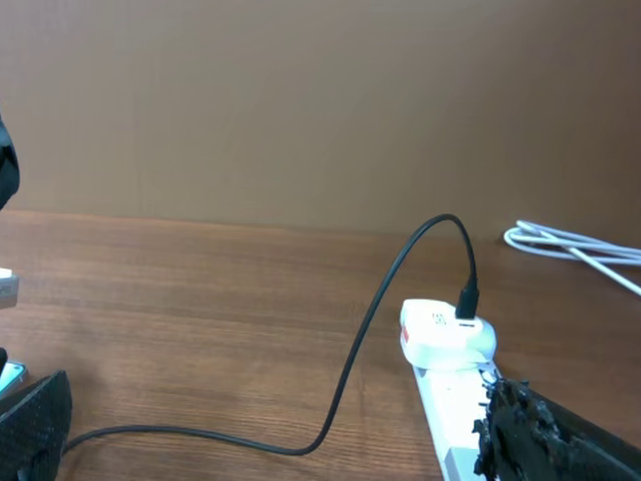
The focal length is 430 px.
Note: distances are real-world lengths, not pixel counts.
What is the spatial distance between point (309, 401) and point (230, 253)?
25.7cm

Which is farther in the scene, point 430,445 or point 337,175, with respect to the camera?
point 337,175

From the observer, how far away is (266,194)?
0.612 metres

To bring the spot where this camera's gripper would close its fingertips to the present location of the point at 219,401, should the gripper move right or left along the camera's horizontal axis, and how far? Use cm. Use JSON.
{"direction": "left", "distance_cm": 6.8}

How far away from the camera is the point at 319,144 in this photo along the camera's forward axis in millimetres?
584

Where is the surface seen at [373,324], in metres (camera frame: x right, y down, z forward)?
(0.051, 0.083, 0.438)

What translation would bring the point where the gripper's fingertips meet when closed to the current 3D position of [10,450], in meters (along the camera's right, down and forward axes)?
(-0.044, 0.002, -0.025)

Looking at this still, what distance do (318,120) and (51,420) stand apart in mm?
527

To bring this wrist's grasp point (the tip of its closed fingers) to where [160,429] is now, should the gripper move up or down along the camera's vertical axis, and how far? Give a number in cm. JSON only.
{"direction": "down", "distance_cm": 9.9}

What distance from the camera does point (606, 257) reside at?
0.616 meters

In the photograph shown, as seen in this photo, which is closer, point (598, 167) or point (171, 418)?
point (171, 418)

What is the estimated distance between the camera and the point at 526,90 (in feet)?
1.841

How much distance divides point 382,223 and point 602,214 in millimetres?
303

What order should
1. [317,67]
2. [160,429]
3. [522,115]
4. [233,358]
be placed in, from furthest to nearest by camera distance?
[522,115], [317,67], [233,358], [160,429]

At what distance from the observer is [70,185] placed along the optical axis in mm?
593

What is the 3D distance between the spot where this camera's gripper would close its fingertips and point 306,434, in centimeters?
23.7

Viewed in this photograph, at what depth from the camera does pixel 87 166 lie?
583mm

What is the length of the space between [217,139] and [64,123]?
209 millimetres

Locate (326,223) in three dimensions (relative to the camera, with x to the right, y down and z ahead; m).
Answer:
(0.007, -0.024, 0.635)

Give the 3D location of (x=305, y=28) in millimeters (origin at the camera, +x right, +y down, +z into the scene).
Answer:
(-19, -255, 521)

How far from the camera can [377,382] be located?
1.195 ft

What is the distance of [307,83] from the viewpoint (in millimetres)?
549

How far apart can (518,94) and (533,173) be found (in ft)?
0.361

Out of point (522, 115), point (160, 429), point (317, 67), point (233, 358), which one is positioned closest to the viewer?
point (160, 429)

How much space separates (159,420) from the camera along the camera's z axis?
303mm

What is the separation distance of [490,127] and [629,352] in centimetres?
29.9

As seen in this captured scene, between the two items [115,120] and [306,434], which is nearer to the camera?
[306,434]
